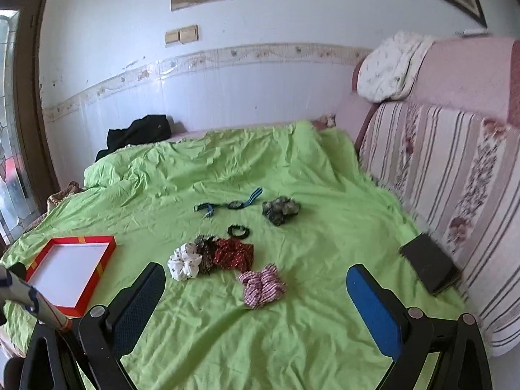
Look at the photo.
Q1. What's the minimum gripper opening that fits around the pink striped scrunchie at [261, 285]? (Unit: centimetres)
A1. roughly 6.7 cm

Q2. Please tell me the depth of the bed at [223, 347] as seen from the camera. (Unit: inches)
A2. roughly 10.2 in

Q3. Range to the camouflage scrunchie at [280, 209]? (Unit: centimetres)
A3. roughly 51.0 cm

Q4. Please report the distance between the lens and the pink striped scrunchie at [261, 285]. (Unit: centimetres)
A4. roughly 34.6 cm

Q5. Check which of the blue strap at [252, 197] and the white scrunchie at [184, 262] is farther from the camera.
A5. the blue strap

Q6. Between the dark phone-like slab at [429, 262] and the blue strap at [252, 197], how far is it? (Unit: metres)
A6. roughly 0.498 m

